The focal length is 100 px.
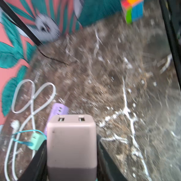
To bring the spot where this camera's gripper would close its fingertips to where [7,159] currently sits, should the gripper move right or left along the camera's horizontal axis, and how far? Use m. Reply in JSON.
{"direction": "left", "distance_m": 0.324}

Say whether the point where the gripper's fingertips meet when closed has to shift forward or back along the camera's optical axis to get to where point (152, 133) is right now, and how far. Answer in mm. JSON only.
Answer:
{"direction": "forward", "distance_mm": 163}

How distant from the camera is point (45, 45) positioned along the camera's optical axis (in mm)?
656

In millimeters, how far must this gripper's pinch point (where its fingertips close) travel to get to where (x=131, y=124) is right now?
220

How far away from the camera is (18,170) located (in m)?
0.332

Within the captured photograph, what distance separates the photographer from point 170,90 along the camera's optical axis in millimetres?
282

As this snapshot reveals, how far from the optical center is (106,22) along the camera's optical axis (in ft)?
1.598

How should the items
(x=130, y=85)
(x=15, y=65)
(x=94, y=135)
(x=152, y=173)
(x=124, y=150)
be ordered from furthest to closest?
(x=15, y=65)
(x=130, y=85)
(x=124, y=150)
(x=152, y=173)
(x=94, y=135)

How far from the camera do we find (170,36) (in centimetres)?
33.9

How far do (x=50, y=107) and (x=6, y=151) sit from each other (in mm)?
270

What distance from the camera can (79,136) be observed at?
77 mm

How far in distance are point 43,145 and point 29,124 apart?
41.0cm

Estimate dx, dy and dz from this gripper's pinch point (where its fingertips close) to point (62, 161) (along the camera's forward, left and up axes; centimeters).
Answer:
(-1.9, 0.3, -0.2)

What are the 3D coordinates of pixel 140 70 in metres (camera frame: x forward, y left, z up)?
(0.330, -0.143, 0.057)

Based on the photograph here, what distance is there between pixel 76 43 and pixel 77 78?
21.0cm

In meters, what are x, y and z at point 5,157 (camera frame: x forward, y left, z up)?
(0.377, 0.358, -0.268)

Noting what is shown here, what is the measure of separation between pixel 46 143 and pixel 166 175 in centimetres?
25.0

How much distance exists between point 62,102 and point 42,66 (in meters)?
0.307

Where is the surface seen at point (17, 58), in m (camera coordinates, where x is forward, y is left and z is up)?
(0.599, 0.489, 0.201)

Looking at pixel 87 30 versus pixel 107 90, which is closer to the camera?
pixel 107 90

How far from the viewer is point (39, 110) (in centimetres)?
41.6

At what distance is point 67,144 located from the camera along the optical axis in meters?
0.076

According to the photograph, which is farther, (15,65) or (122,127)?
(15,65)

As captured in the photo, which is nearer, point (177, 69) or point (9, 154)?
point (177, 69)

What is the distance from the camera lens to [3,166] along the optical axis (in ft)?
1.191

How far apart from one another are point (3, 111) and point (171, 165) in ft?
2.339

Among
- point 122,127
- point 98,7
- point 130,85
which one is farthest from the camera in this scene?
point 98,7
